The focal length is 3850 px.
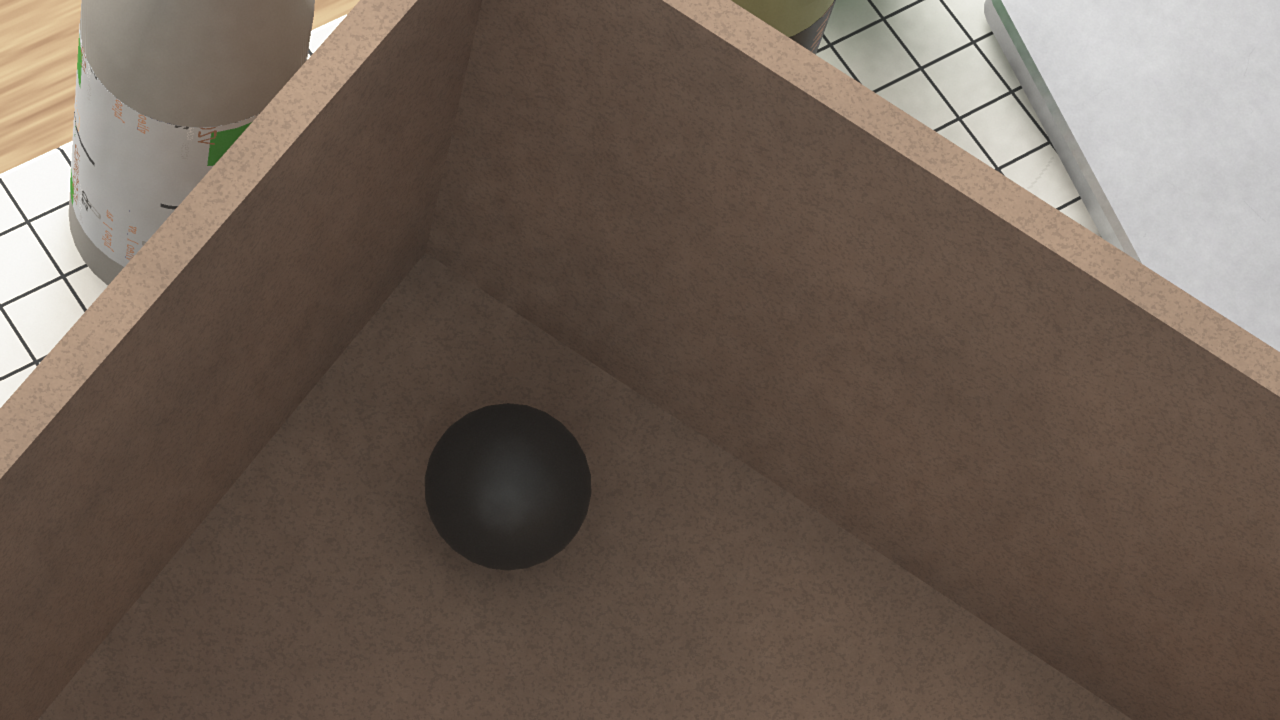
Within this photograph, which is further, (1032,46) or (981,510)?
(1032,46)

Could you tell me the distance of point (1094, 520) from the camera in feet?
3.11

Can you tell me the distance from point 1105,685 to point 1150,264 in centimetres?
12.9

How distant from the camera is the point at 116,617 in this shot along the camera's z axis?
0.97 m

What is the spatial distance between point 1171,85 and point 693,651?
9.00 inches

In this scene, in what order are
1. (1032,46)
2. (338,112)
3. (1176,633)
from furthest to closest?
(1032,46), (1176,633), (338,112)

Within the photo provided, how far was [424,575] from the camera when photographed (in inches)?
39.23

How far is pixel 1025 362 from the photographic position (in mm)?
915

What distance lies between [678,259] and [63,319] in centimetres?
17.0

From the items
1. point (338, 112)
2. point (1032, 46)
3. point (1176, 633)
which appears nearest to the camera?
point (338, 112)

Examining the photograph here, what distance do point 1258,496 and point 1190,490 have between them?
2.0 cm

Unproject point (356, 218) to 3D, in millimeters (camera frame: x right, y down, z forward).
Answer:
(-70, -35, 950)

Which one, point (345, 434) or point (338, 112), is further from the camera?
point (345, 434)

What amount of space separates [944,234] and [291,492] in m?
0.20

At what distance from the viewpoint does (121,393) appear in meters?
0.85

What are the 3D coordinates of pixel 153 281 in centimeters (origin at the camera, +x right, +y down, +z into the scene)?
(-10.5, -1.7, 83.4)

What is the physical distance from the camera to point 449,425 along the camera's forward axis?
1.02 meters

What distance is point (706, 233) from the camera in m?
0.95

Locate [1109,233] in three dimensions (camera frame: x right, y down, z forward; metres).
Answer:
(0.131, -0.035, 1.076)

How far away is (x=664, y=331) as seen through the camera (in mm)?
1000

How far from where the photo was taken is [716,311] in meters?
0.98

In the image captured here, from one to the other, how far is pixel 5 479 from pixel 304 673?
18.3cm
